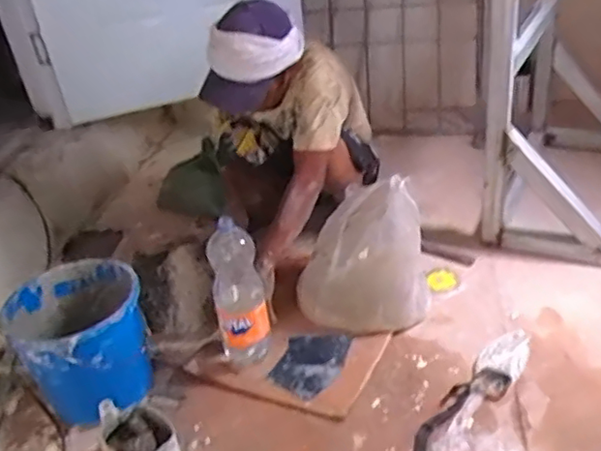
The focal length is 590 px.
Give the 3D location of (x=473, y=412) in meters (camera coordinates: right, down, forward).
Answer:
(0.337, 0.364, 1.141)

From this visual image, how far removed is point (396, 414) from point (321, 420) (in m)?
0.148

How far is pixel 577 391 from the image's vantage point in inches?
45.84

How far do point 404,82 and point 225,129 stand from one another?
1.047 m

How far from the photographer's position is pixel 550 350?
49.65 inches

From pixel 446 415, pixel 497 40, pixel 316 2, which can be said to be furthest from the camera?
pixel 316 2

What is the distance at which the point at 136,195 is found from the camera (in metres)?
2.114

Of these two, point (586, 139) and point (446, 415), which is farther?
point (586, 139)

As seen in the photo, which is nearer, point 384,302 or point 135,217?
point 384,302

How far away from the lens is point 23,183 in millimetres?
1782

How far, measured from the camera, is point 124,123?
7.109 feet

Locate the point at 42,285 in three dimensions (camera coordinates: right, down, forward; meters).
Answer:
(-0.544, 0.126, 1.281)

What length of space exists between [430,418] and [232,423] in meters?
0.396

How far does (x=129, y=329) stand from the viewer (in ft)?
3.803

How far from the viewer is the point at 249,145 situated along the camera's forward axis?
5.037ft

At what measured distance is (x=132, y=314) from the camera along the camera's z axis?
3.809 feet

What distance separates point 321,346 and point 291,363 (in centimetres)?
7.9

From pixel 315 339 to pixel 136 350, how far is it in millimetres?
395

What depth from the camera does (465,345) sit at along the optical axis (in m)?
1.312

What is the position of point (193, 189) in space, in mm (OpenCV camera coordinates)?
(-359, -122, 2013)

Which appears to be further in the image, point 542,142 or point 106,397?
point 542,142

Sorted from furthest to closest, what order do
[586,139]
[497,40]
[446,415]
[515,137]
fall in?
[586,139] > [515,137] > [497,40] > [446,415]

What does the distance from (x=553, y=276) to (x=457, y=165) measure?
65.0cm
